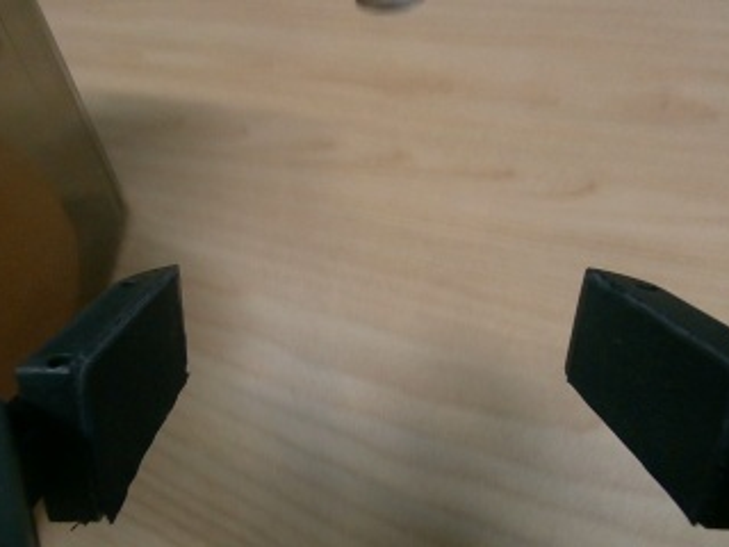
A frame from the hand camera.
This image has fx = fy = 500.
[request] Work out how far the point at (x=725, y=409) is from the camera's viewpoint. Report lengths in centimetres. Use a full sentence.
[reply] As far as I can tell, the point at (x=725, y=409) is 6.7 cm from the camera.
[request] The point at (x=390, y=368) vs the point at (x=668, y=404): is the first one nearer the camera? Reply YES or NO.
[reply] NO.
[request] Find the depth of the point at (x=194, y=80). Report lengths in centimetres. Use a full sentence.
[reply] The camera depth at the point at (x=194, y=80) is 29.0 cm.
[request] What's the camera depth reading for the point at (x=695, y=249) (centimetres)? Use a full sentence.
[reply] In camera coordinates, the point at (x=695, y=249) has a depth of 18.7 cm.
[request] Measure the point at (x=390, y=368) to the point at (x=194, y=80), straight line. Report lengths in centimetres. Use a full sentence.
[reply] Taking depth into account, the point at (x=390, y=368) and the point at (x=194, y=80) are 22.3 cm apart.
[request] Which is nearer in depth, the point at (x=74, y=475) or the point at (x=659, y=115)? Use a full sentence.
[reply] The nearer to the camera, of the point at (x=74, y=475) and the point at (x=659, y=115), is the point at (x=74, y=475).
[request] Please compute the straight-line distance between the point at (x=695, y=249) and the point at (x=74, y=475). Report lengths in centimetres. Use a full sentence.
[reply] The 3D distance between the point at (x=695, y=249) and the point at (x=74, y=475) comes to 20.4 cm.
[request] I need the actual distance from the point at (x=668, y=404) to the point at (x=725, y=409), not the on-screen one. Report lengths in centimetres. Use a full sentence.
[reply] The distance from the point at (x=668, y=404) to the point at (x=725, y=409) is 0.9 cm.
